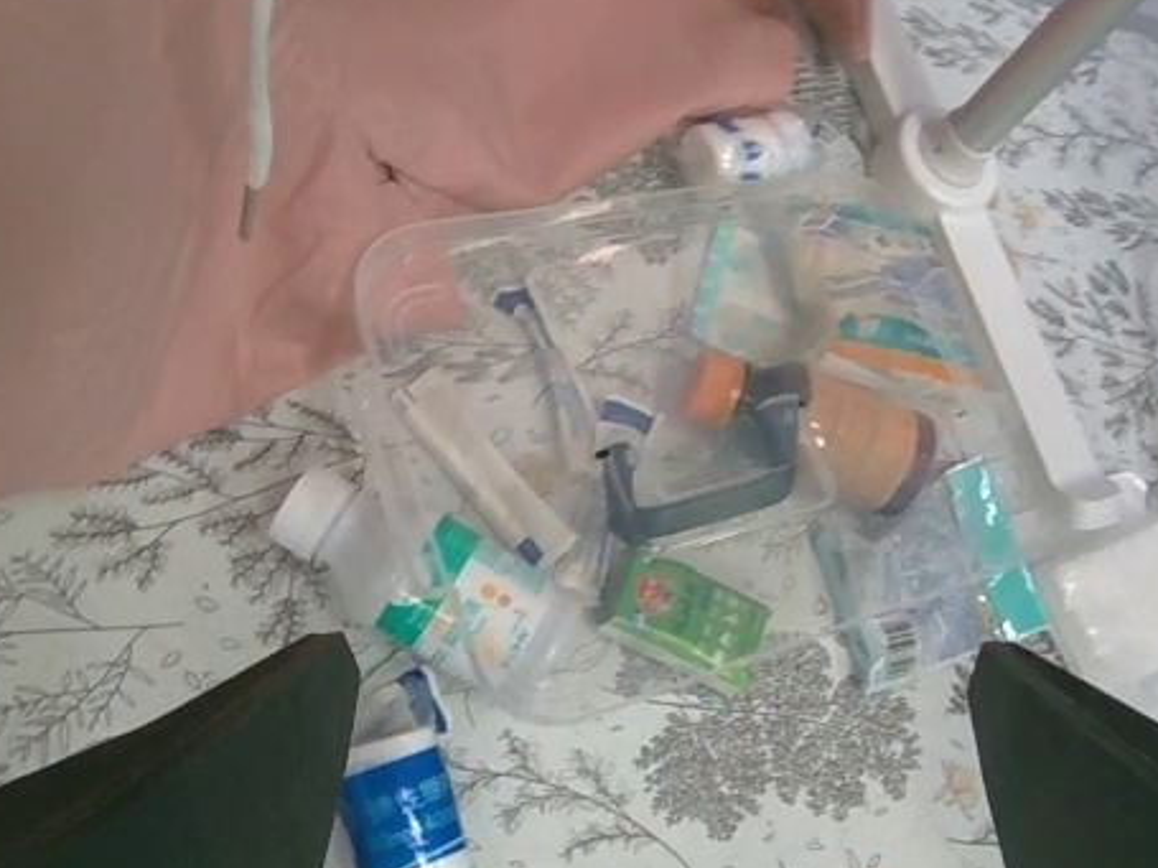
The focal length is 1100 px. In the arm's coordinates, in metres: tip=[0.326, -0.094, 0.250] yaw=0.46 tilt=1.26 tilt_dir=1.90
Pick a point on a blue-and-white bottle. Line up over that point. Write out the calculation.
Blue-and-white bottle: at (411, 856)
Spot straight below the gripper: (416, 814)
Error right in the picture ≈ 0.000 m
Error up in the picture ≈ -0.012 m
Picture right, in the arm's axes = (cos(yaw), sin(yaw)) = (cos(0.46), sin(0.46)) = (0.896, 0.444)
Picture up, in the arm's axes = (-sin(yaw), cos(yaw)) = (-0.444, 0.896)
Move = error right · picture right + error up · picture up = 0.000 · (0.896, 0.444) + (-0.012) · (-0.444, 0.896) = (0.005, -0.011) m
Target = tip + move = (0.326, -0.094) + (0.005, -0.011) = (0.331, -0.105) m
Length of the move = √(0.005² + (-0.011)²) = 0.012 m
Lined up already (within 0.02 m)? 0.012 < 0.02, so yes
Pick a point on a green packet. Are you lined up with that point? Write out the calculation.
Green packet: at (678, 617)
Spot straight below the gripper: (416, 814)
Error right in the picture ≈ 0.090 m
Error up in the picture ≈ 0.075 m
Picture right, in the arm's axes = (cos(yaw), sin(yaw)) = (cos(0.46), sin(0.46)) = (0.896, 0.444)
Picture up, in the arm's axes = (-sin(yaw), cos(yaw)) = (-0.444, 0.896)
Move = error right · picture right + error up · picture up = 0.090 · (0.896, 0.444) + 0.075 · (-0.444, 0.896) = (0.047, 0.107) m
Target = tip + move = (0.326, -0.094) + (0.047, 0.107) = (0.373, 0.013) m
Length of the move = √(0.047² + 0.107²) = 0.117 m
Lined up (within 0.02 m)? 0.117 ≥ 0.02, so no
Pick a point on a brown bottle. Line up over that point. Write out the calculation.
Brown bottle: at (861, 436)
Spot straight below the gripper: (416, 814)
Error right in the picture ≈ 0.154 m
Error up in the picture ≈ 0.147 m
Picture right, in the arm's axes = (cos(yaw), sin(yaw)) = (cos(0.46), sin(0.46)) = (0.896, 0.444)
Picture up, in the arm's axes = (-sin(yaw), cos(yaw)) = (-0.444, 0.896)
Move = error right · picture right + error up · picture up = 0.154 · (0.896, 0.444) + 0.147 · (-0.444, 0.896) = (0.073, 0.200) m
Target = tip + move = (0.326, -0.094) + (0.073, 0.200) = (0.399, 0.106) m
Length of the move = √(0.073² + 0.200²) = 0.213 m
Lined up already (within 0.02 m)? 0.213 ≥ 0.02, so no
